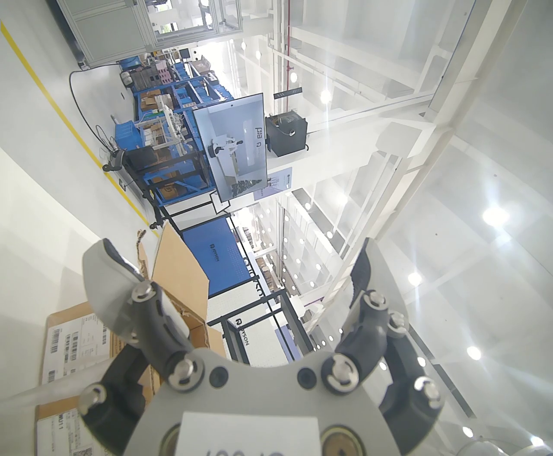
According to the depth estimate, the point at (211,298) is 3.28 m from the camera.
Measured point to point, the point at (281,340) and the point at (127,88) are 5.57 m apart.
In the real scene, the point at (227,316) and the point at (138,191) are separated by 2.46 m, point to point.
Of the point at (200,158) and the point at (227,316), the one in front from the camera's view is the point at (227,316).
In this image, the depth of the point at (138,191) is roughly 2.74 m.
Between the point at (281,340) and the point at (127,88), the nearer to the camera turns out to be the point at (281,340).
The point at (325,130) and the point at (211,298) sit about 3.66 m from each other.
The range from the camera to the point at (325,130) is 3.91 m.
